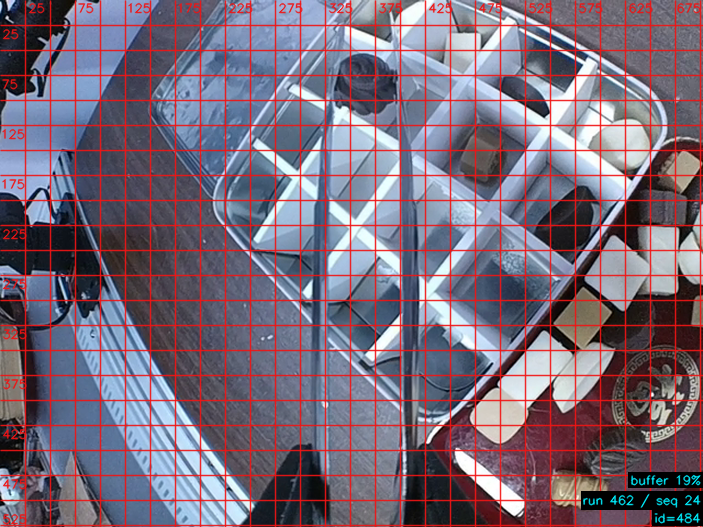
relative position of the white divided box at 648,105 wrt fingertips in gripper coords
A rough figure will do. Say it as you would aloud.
right one hundred twenty-six millimetres, then up one hundred two millimetres, then forward seventy-four millimetres
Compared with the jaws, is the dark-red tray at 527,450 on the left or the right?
right
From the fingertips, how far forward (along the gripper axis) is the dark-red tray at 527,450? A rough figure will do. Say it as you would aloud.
fifty-five millimetres
